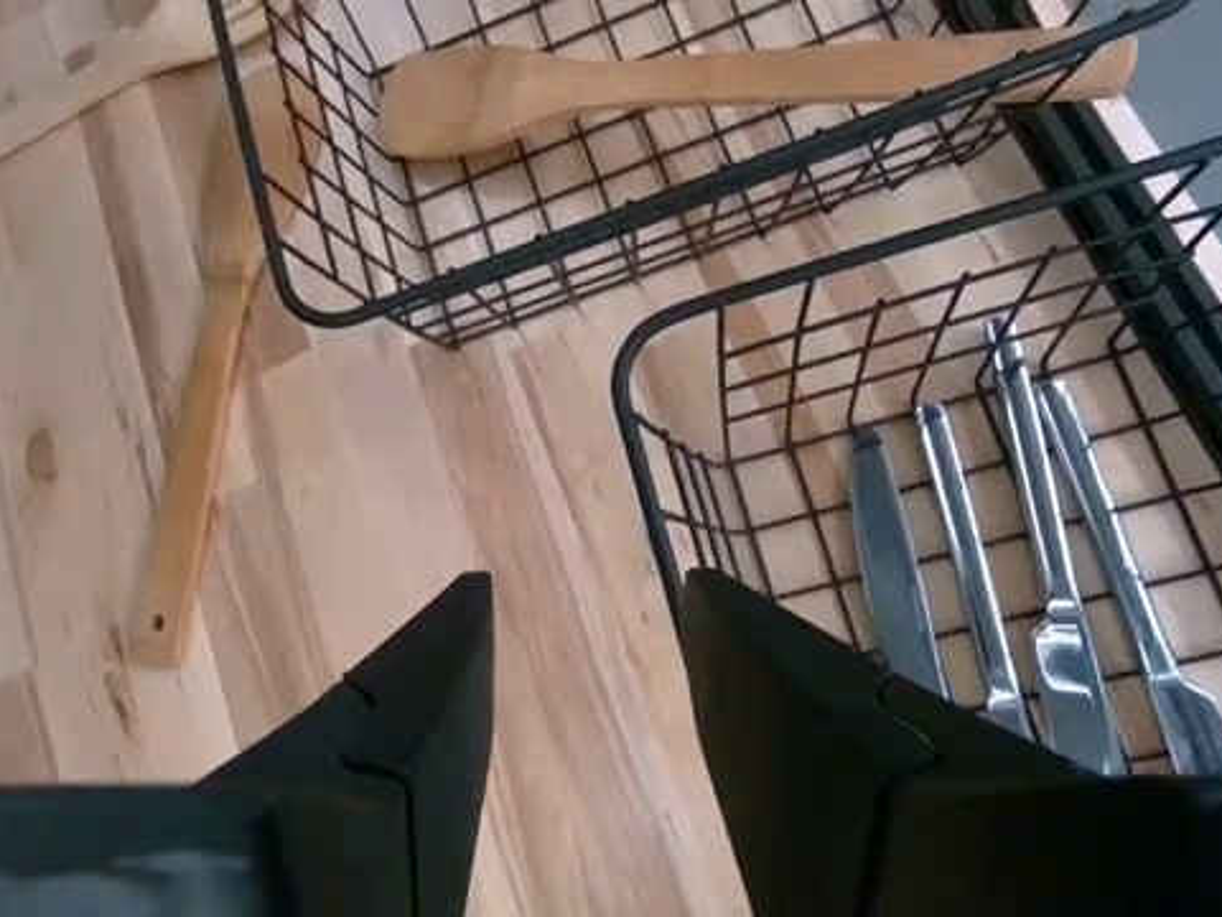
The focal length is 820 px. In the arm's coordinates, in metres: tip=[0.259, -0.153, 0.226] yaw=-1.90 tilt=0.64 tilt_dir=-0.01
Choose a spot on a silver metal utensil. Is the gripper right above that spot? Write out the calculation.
Silver metal utensil: pixel (1200, 739)
Spot straight below the gripper: (682, 640)
Offset right in the picture ≈ 0.175 m
Offset up in the picture ≈ -0.034 m
Picture right, in the arm's axes = (cos(yaw), sin(yaw)) = (cos(-1.90), sin(-1.90)) = (-0.323, -0.946)
Picture up, in the arm's axes = (-sin(yaw), cos(yaw)) = (0.946, -0.323)
Move = offset right · picture right + offset up · picture up = 0.175 · (-0.323, -0.946) + (-0.034) · (0.946, -0.323) = (-0.089, -0.155) m
New position = tip + move = (0.259, -0.153) + (-0.089, -0.155) = (0.170, -0.308) m
Distance to move = √((-0.089)² + (-0.155)²) = 0.179 m
Lined up (within 0.02 m)? 0.179 ≥ 0.02, so no
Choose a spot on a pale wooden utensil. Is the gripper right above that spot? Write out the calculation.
Pale wooden utensil: pixel (469, 98)
Spot straight below the gripper: (682, 640)
Offset right in the picture ≈ -0.084 m
Offset up in the picture ≈ 0.242 m
Picture right, in the arm's axes = (cos(yaw), sin(yaw)) = (cos(-1.90), sin(-1.90)) = (-0.323, -0.946)
Picture up, in the arm's axes = (-sin(yaw), cos(yaw)) = (0.946, -0.323)
Move = offset right · picture right + offset up · picture up = -0.084 · (-0.323, -0.946) + 0.242 · (0.946, -0.323) = (0.256, 0.001) m
New position = tip + move = (0.259, -0.153) + (0.256, 0.001) = (0.515, -0.152) m
Distance to move = √(0.256² + 0.001²) = 0.256 m
Lined up (within 0.02 m)? 0.256 ≥ 0.02, so no
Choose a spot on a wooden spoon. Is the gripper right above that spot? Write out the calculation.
Wooden spoon: pixel (232, 243)
Spot straight below the gripper: (682, 640)
Offset right in the picture ≈ -0.212 m
Offset up in the picture ≈ 0.195 m
Picture right, in the arm's axes = (cos(yaw), sin(yaw)) = (cos(-1.90), sin(-1.90)) = (-0.323, -0.946)
Picture up, in the arm's axes = (-sin(yaw), cos(yaw)) = (0.946, -0.323)
Move = offset right · picture right + offset up · picture up = -0.212 · (-0.323, -0.946) + 0.195 · (0.946, -0.323) = (0.253, 0.138) m
New position = tip + move = (0.259, -0.153) + (0.253, 0.138) = (0.512, -0.015) m
Distance to move = √(0.253² + 0.138²) = 0.288 m
Lined up (within 0.02 m)? 0.288 ≥ 0.02, so no
